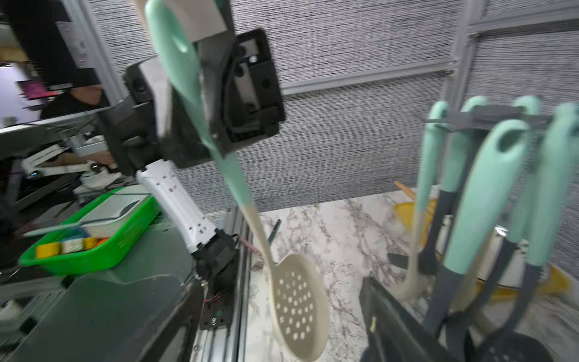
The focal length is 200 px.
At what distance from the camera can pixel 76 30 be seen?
592 millimetres

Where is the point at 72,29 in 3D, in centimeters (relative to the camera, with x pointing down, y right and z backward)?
(-39.6, -61.0, -58.7)

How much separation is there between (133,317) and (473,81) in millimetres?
1128

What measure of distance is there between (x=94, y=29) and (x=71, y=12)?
0.046 meters

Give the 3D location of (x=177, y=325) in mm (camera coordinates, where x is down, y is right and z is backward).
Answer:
(51, -38, -74)

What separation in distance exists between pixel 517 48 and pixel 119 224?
124.3 centimetres

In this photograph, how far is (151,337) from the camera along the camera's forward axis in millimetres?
63

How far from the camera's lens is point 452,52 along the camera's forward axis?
2.059ft

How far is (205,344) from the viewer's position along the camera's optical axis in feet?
1.381

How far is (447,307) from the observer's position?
0.194m

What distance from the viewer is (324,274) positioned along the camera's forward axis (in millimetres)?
522

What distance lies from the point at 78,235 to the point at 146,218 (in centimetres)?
19.9

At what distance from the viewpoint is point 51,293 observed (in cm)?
58.0

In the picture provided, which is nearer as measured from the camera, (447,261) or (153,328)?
(153,328)

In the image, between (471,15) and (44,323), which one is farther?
(471,15)

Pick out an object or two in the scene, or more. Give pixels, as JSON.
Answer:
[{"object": "skimmer", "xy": [298, 307]}]

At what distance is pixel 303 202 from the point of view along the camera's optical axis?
84.1cm

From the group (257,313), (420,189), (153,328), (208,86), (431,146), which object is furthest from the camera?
(257,313)
